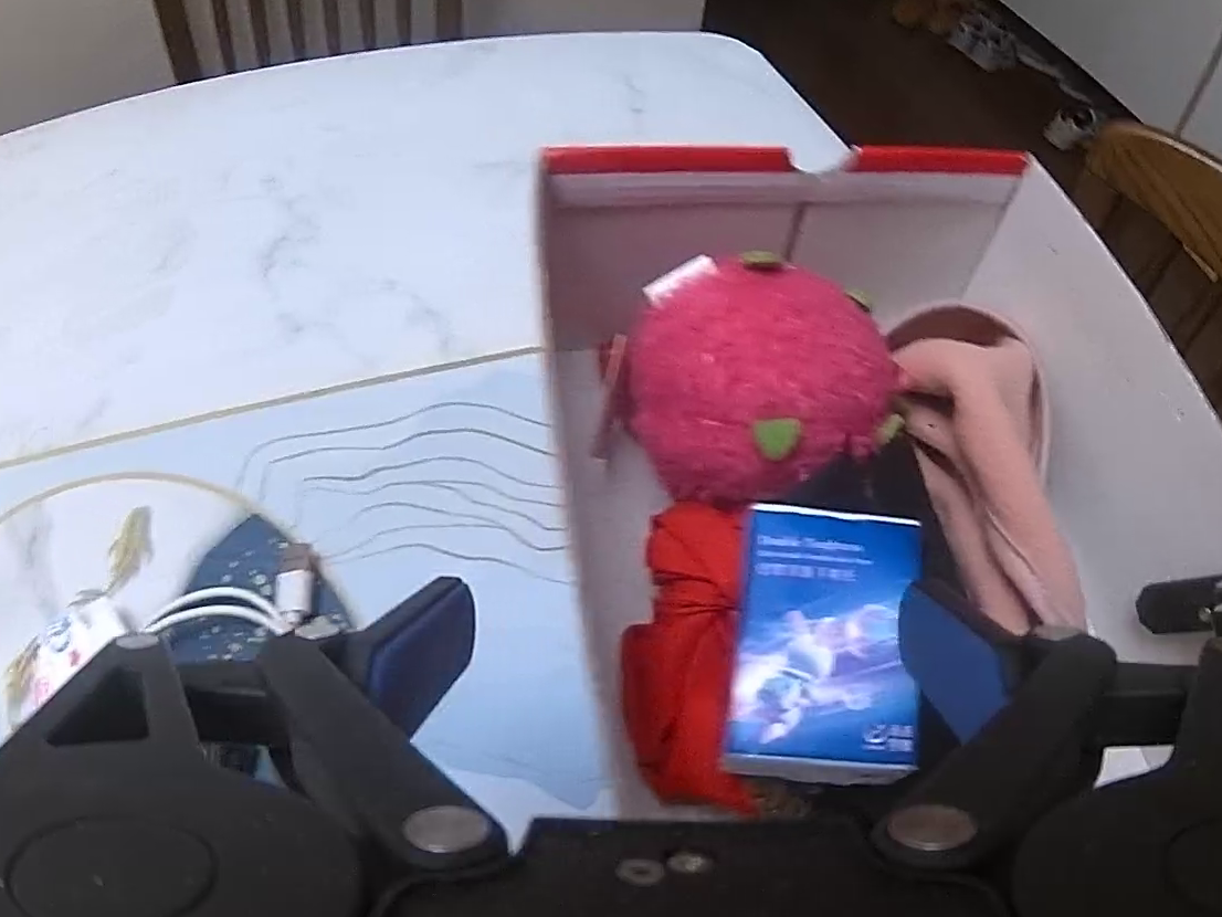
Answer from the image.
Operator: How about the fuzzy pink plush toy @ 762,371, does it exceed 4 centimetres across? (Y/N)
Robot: Y
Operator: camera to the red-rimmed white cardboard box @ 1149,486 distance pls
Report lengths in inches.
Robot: 10.4 inches
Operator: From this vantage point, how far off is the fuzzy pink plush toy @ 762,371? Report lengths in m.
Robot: 0.246 metres
